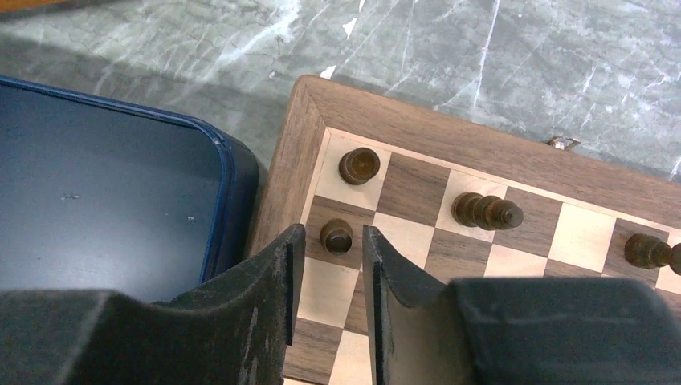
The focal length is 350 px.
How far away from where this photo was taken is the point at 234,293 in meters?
0.08

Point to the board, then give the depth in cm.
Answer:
[482,148], 17.3 cm

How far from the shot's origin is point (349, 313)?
0.17 m

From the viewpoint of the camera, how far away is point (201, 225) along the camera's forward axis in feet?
0.61

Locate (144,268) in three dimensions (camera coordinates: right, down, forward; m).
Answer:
(-0.108, 0.041, 0.184)

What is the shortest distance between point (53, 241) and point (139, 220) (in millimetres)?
46

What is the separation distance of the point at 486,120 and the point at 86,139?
21.8 cm

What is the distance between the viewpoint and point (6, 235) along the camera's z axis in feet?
0.59

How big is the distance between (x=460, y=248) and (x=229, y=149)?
0.12m

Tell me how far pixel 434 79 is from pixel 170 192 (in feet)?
0.52

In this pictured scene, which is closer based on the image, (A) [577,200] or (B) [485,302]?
(B) [485,302]

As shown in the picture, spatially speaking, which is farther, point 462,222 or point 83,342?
point 462,222

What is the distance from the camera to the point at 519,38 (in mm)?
199

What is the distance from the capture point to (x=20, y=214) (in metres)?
0.18

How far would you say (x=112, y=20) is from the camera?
7.23 inches

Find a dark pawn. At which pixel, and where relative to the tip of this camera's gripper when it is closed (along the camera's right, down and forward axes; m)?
[336,236], offset (0.001, 0.002, 0.012)

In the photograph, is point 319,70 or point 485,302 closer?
point 485,302

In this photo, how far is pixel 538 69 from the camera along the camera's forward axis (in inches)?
7.89

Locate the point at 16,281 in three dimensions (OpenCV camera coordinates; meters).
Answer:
(-0.173, 0.048, 0.181)
